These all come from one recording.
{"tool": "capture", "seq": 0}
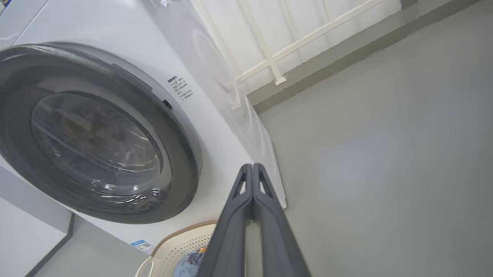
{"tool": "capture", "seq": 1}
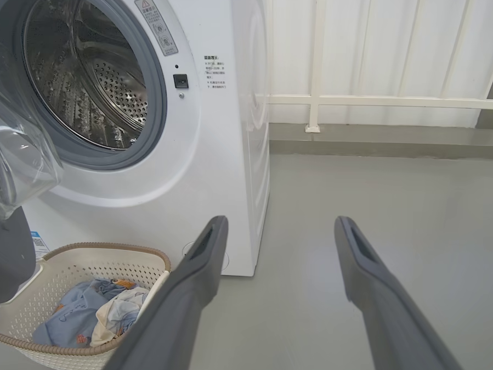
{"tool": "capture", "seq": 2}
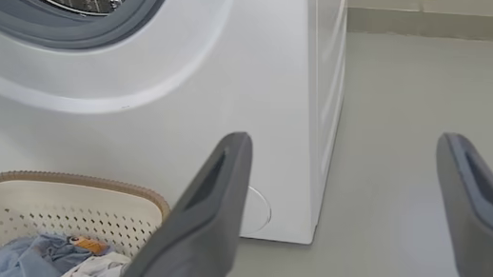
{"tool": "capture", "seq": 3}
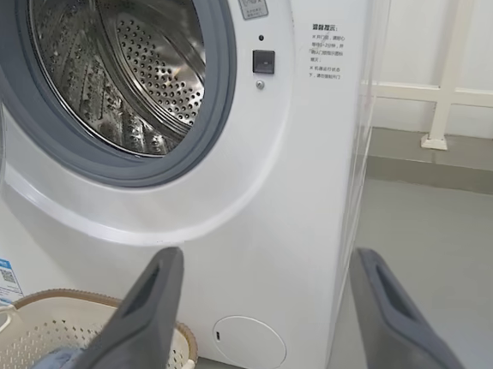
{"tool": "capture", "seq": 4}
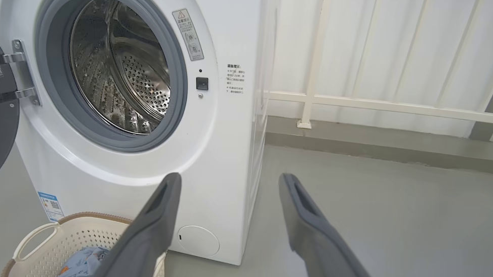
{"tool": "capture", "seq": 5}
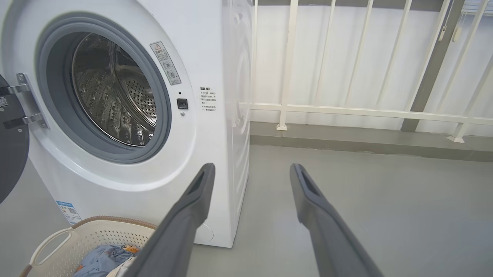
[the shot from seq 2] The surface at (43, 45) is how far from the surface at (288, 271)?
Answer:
Roughly 41.1 cm in a straight line.
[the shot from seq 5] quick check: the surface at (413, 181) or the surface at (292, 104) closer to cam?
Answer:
The surface at (413, 181), I think.
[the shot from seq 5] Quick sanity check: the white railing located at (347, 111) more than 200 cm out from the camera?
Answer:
No.
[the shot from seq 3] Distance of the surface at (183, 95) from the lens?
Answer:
75.3 cm from the camera.
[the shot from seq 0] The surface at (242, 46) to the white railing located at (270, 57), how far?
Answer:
18.1 cm or so.
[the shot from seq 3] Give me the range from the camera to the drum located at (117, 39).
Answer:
Estimated at 72.7 cm.
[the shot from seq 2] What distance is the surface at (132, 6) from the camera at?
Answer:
49.5 cm, roughly.
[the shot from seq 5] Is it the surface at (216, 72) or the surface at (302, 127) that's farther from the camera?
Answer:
The surface at (302, 127) is deeper.
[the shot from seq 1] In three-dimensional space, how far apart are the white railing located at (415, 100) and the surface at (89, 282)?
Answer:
roughly 131.5 cm
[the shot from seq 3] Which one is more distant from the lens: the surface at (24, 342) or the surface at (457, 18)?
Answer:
The surface at (457, 18), it's more distant.
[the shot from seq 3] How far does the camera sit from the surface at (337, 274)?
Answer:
Roughly 48.3 cm from the viewpoint.
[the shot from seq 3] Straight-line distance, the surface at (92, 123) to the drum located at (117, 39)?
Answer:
I get 20.4 cm.
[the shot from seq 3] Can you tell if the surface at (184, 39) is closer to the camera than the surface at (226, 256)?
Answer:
No.
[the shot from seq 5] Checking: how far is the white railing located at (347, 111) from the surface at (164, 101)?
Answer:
Approximately 108.3 cm.
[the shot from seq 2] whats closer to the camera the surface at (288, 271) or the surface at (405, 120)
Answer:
That's the surface at (288, 271).
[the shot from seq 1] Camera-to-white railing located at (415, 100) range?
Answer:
Approximately 110.6 cm.
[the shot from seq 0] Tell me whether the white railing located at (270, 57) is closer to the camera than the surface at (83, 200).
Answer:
No.
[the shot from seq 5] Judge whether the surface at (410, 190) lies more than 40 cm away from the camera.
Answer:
Yes.
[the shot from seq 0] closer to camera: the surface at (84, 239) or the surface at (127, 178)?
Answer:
The surface at (127, 178).
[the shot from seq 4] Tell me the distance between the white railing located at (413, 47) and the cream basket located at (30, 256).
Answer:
Looks like 145.0 cm.
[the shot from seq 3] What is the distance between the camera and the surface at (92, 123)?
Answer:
It's roughly 60.1 cm from the lens.
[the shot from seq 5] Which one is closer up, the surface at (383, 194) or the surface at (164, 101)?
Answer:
I'd say the surface at (164, 101).
